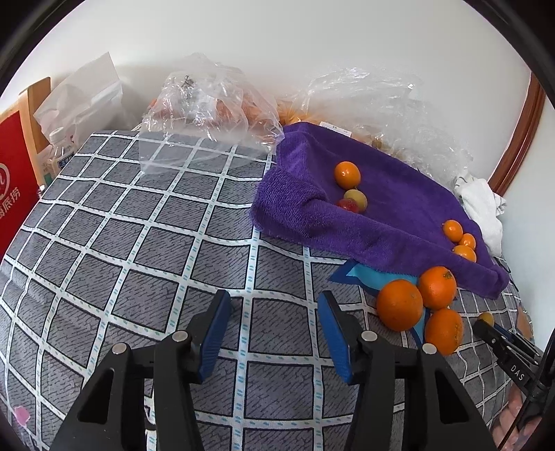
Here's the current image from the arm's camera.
Q: Give me the depth of point [182, 180].
A: Roughly 0.185 meters.
Q: Give me the depth of point [255, 58].
A: Roughly 0.302 meters.
Q: Give me the depth of point [183, 321].
A: Roughly 0.108 meters.
Q: Give me the depth of point [211, 309].
A: Roughly 0.093 meters.
Q: Give me the depth of point [335, 66].
A: Roughly 0.297 meters.
Q: Give me the depth of point [340, 359].
A: Roughly 0.073 meters.
